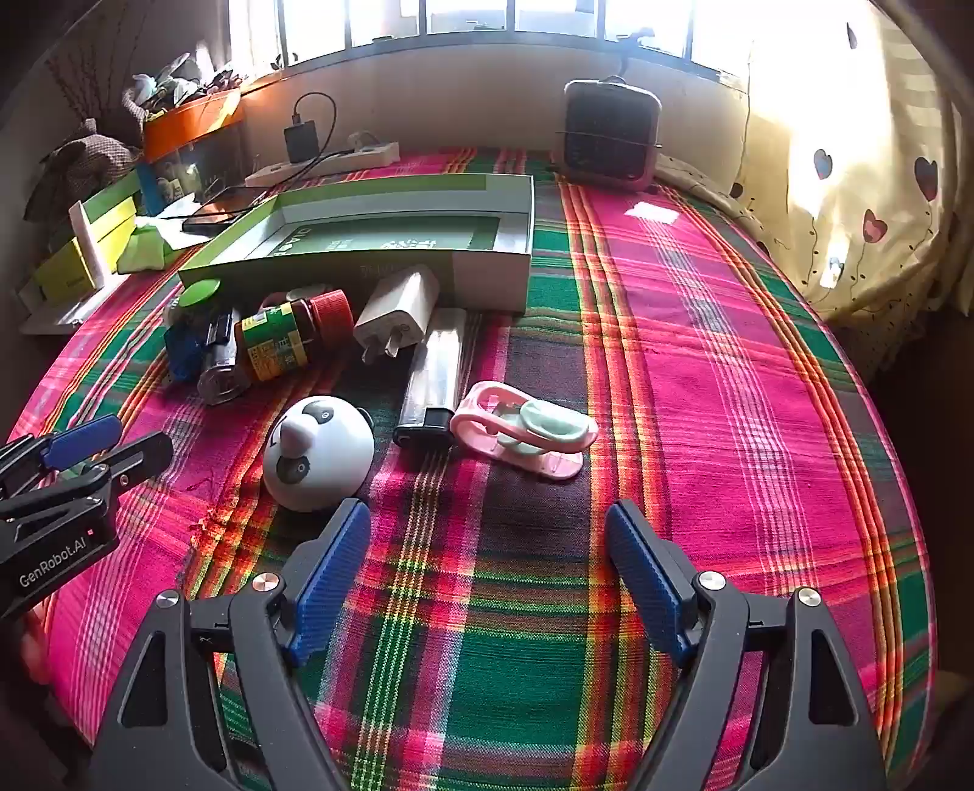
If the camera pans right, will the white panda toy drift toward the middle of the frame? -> No.
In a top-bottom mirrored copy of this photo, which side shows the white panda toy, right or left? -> Left.
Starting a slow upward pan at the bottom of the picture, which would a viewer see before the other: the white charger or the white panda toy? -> The white panda toy.
